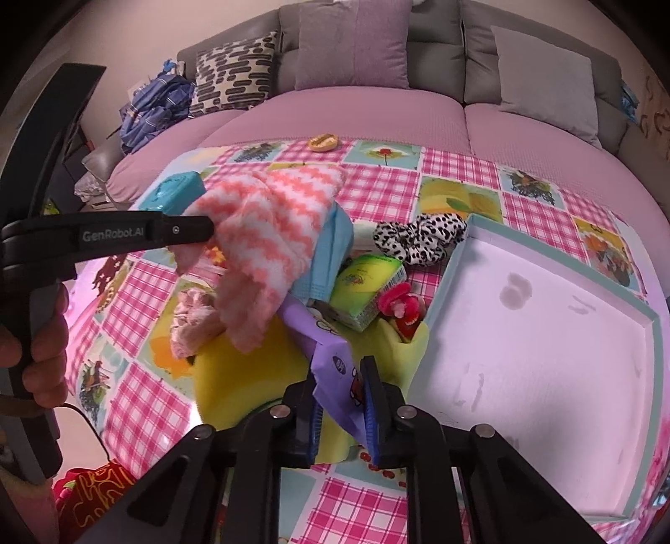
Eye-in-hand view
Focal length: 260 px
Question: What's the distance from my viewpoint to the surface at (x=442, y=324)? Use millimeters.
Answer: roughly 202 millimeters

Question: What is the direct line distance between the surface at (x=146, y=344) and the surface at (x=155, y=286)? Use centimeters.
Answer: roughly 8.4 centimeters

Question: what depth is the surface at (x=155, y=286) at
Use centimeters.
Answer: roughly 27.7 centimeters

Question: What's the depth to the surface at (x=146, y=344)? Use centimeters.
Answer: roughly 23.2 centimeters

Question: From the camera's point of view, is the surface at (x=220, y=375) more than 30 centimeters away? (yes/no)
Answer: no

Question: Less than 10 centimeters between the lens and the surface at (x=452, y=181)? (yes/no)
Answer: no

